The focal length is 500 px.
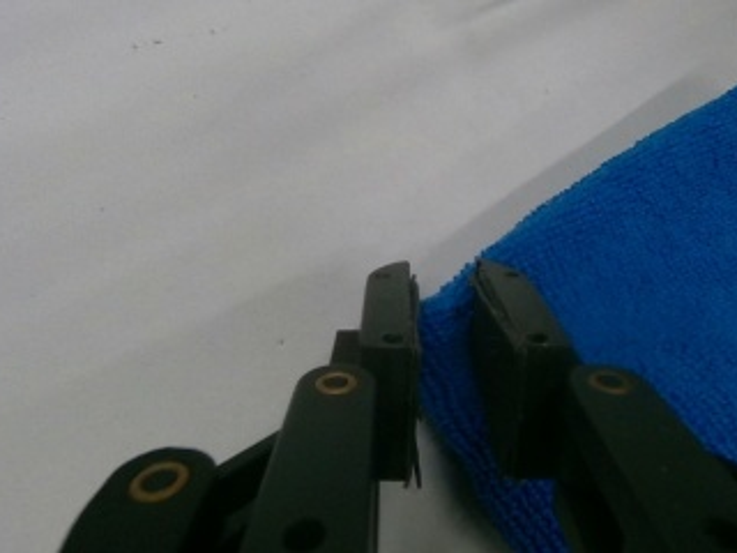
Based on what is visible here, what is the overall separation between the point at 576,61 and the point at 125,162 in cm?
14.0

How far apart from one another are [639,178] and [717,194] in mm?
25

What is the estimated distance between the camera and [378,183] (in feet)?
0.436

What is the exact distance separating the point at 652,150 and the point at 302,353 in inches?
3.88

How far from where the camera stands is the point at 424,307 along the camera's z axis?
3.76 inches

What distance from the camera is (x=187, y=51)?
142 millimetres

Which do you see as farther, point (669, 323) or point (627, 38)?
point (627, 38)

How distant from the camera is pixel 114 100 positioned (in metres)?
0.133

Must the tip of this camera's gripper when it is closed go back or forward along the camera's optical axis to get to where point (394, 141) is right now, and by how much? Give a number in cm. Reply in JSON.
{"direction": "forward", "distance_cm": 2.6}

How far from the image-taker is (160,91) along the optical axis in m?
0.136

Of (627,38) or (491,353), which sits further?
(627,38)

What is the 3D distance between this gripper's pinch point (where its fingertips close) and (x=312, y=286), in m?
0.029

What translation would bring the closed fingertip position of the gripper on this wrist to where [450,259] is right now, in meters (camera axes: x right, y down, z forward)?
(0.006, -0.012, 0.014)

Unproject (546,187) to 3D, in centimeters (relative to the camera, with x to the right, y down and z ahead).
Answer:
(5.0, -2.5, 13.9)

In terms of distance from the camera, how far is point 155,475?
0.184ft

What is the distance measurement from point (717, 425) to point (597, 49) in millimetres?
127

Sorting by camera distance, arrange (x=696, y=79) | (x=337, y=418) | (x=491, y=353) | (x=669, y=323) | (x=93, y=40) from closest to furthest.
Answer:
1. (x=337, y=418)
2. (x=491, y=353)
3. (x=669, y=323)
4. (x=93, y=40)
5. (x=696, y=79)

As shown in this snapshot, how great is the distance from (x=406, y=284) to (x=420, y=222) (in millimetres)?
44

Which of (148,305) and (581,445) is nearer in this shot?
(581,445)

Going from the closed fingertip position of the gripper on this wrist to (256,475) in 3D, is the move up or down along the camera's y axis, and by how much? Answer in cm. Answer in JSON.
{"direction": "down", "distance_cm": 1.8}

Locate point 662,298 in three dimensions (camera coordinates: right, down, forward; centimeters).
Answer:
(6.5, 0.5, 10.7)

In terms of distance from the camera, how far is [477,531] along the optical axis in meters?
0.096

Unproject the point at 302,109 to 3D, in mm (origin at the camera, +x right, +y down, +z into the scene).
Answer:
(-18, -46, 139)

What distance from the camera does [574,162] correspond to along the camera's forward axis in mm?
144

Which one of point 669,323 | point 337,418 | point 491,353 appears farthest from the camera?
point 669,323

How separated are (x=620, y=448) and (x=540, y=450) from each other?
1.9 cm

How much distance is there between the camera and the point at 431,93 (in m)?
0.147
